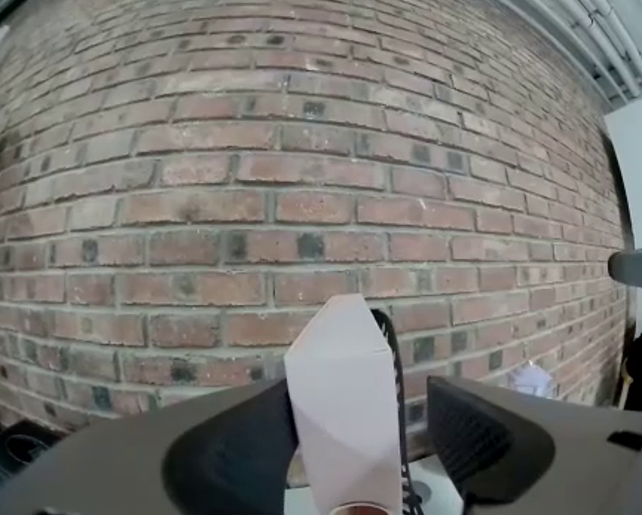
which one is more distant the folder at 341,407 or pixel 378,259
pixel 378,259

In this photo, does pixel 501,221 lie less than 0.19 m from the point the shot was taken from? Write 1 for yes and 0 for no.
0

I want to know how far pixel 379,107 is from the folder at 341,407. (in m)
0.458 m

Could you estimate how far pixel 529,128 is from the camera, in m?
0.426 m

